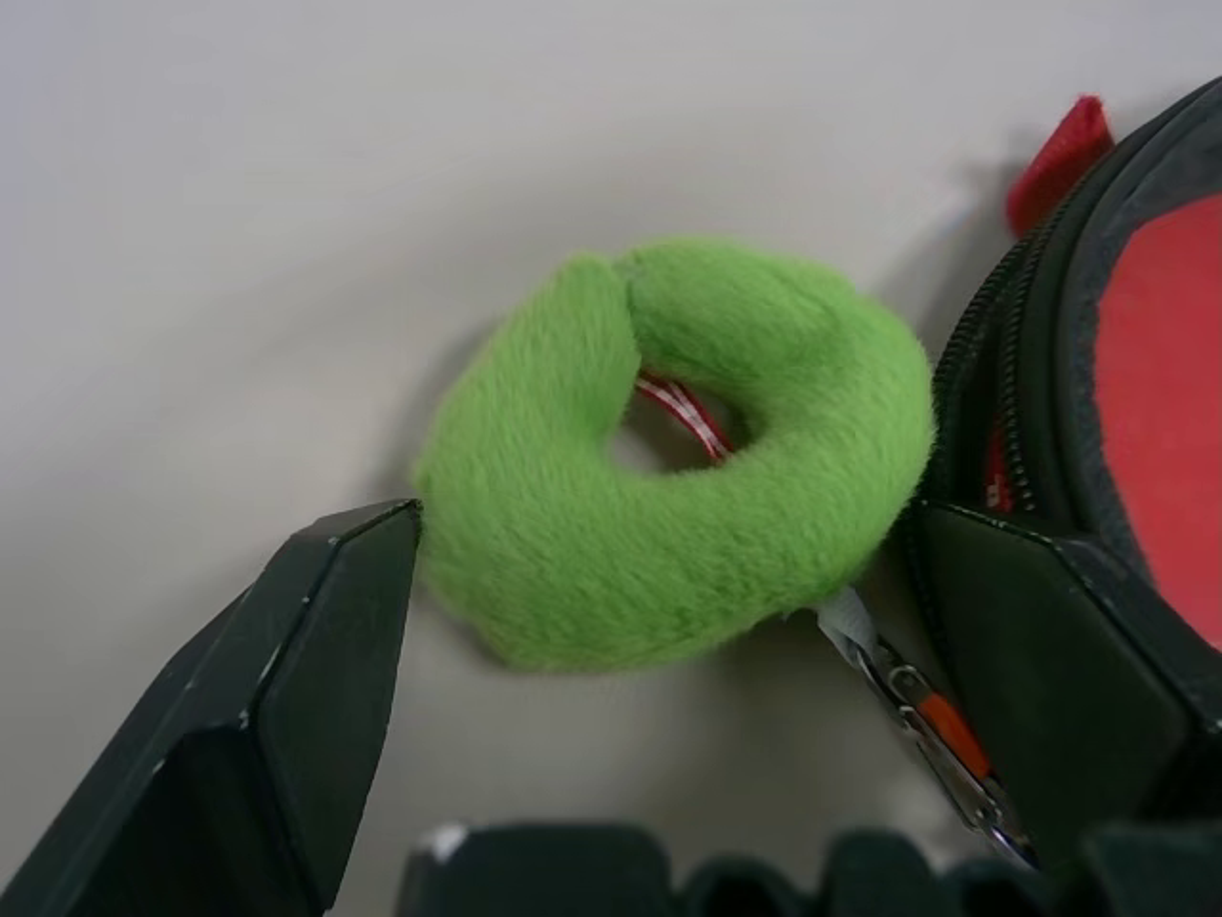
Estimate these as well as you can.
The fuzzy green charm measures 64 millimeters across.
